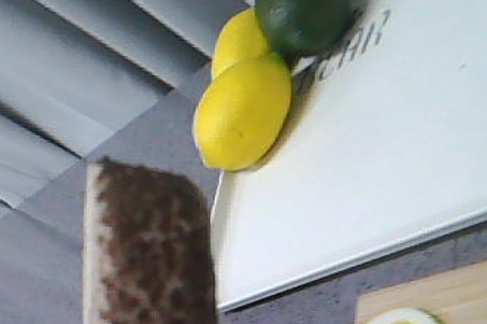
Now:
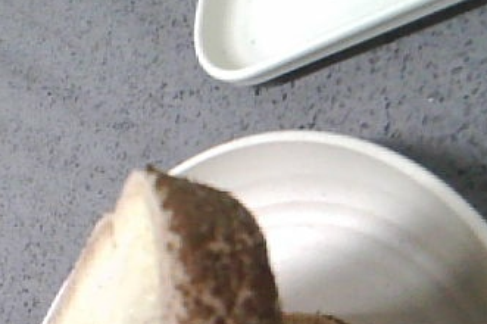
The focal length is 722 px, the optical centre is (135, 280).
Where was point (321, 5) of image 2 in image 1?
[253, 275]
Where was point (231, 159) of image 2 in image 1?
out of view
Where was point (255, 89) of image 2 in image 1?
[223, 313]
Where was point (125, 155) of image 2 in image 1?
out of view
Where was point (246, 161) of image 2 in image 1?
out of view
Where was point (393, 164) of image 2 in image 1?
out of view
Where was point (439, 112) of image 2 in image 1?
out of view
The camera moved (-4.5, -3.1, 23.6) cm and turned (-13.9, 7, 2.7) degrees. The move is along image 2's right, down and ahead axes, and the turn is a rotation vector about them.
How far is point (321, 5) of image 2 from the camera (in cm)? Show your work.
In image 1: (253, 275)
Lens distortion: small
Without the rotation = (253, 275) rotated by (13.9, -7, -2.7) degrees = (161, 93)
Parallax in x = 161 - 321 = -160 px
Pixels from centre = 161 - 135 = 26 px
Depth = (focal length * move right - pixels from centre * move ahead) / parallax = (722 * (-4.5) - 26 * 23.6) / (-160) = (-3249 - 613.6) / (-160) = -3862.6 / (-160) = 24.1 cm
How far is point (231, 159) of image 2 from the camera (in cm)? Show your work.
In image 1: out of view, so can't triangulate
Estimated depth ≈ 22.4 cm
